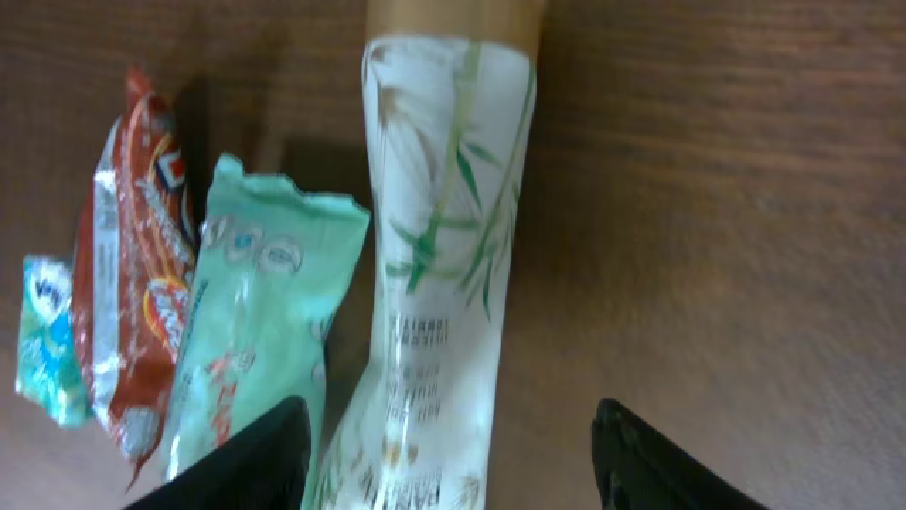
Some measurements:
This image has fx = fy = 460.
gripper needs to avoid the pale green packet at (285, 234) — move left or right? right
The bamboo-print tube is fixed in place; which horizontal direction should the pale green packet be shifted to reach it? right
fingertips short of the pale green packet after moving the gripper 5.3 inches forward? Return a boolean. False
In the frame, which way do you look from the bamboo-print tube to find the pale green packet: down or up? down
